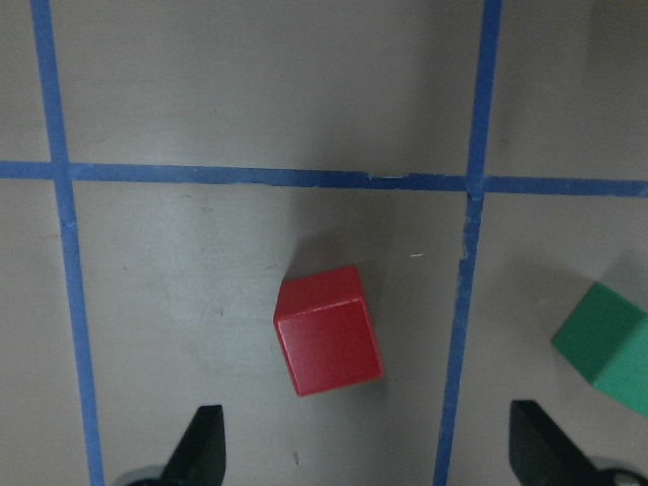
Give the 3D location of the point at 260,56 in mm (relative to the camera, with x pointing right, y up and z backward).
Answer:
(-35, 100, -249)

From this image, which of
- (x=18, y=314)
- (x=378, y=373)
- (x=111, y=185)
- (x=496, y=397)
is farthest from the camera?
(x=496, y=397)

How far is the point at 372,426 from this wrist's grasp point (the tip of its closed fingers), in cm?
17.0

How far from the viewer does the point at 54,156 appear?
26.1 centimetres

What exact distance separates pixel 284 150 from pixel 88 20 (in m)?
0.120

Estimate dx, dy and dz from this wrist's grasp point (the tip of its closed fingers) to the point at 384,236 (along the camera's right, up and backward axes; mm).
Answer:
(22, 63, -118)

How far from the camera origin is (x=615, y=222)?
11.02 inches

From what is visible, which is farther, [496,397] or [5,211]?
[496,397]

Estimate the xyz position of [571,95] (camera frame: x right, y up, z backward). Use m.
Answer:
(0.135, 0.082, -0.258)

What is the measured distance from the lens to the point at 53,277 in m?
0.281

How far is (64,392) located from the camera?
0.303 meters

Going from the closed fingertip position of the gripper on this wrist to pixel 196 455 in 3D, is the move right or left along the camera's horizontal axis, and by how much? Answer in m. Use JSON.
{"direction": "left", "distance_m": 0.045}

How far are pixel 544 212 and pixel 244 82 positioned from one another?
7.36 inches

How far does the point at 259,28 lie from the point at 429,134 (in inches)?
4.21

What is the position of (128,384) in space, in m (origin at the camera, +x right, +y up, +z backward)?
(-0.128, -0.090, -0.303)

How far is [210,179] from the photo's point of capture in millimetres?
267

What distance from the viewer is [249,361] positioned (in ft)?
0.986

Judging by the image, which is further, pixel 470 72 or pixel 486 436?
pixel 486 436

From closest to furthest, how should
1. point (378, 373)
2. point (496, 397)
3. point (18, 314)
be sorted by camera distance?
1. point (378, 373)
2. point (18, 314)
3. point (496, 397)

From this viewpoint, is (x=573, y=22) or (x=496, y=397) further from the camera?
(x=496, y=397)

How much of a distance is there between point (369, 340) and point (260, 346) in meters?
0.087

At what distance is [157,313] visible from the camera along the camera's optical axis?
0.289m

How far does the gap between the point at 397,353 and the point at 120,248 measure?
0.596ft

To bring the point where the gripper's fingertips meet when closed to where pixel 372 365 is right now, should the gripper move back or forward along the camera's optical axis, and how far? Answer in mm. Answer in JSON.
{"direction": "forward", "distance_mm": 83}

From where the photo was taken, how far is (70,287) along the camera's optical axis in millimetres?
283

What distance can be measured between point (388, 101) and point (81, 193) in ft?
0.592

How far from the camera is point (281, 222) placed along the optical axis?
0.275 metres
